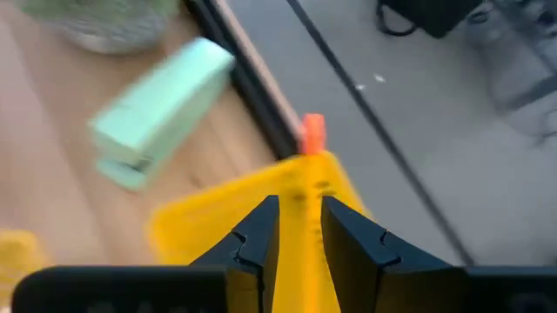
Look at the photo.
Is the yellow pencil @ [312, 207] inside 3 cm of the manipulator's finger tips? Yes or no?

No

